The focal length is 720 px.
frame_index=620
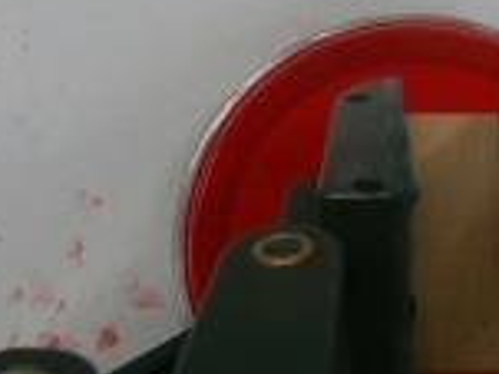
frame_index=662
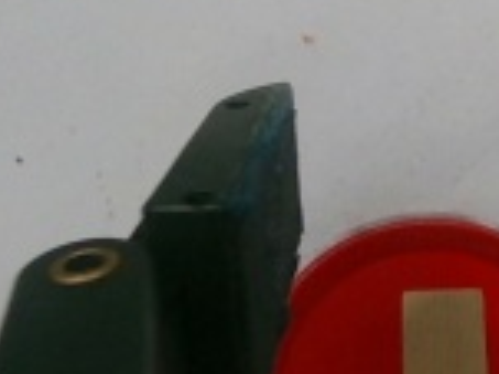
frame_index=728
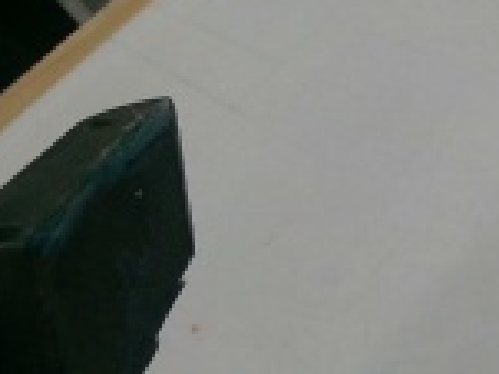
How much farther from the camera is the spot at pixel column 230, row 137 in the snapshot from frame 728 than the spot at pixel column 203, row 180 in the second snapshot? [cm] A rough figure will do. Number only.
22
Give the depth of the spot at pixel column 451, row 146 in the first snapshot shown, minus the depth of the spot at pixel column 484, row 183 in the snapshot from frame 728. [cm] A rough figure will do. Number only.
-12
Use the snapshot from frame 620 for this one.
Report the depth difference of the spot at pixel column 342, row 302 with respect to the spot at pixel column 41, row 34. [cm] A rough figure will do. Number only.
-8
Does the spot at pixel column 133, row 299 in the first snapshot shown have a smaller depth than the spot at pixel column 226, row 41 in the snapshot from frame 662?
yes
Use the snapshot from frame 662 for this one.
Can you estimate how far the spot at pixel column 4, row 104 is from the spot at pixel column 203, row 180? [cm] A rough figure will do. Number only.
15
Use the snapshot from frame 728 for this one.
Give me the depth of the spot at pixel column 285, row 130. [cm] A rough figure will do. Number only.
29
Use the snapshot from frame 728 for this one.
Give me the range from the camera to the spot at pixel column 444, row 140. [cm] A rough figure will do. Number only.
23
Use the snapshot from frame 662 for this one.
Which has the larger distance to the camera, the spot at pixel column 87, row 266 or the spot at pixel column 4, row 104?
spot at pixel column 4, row 104
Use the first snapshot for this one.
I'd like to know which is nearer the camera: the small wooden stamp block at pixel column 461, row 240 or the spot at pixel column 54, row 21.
small wooden stamp block at pixel column 461, row 240
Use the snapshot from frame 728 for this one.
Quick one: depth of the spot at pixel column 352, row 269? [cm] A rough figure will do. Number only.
22
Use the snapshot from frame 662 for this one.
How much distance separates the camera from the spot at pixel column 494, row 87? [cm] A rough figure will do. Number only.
18
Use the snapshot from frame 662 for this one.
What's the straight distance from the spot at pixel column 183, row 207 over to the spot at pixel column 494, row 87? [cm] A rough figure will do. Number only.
13
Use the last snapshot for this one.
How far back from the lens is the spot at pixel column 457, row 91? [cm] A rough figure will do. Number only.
25
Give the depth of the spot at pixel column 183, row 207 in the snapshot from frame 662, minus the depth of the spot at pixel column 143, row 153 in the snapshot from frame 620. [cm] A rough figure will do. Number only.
-6
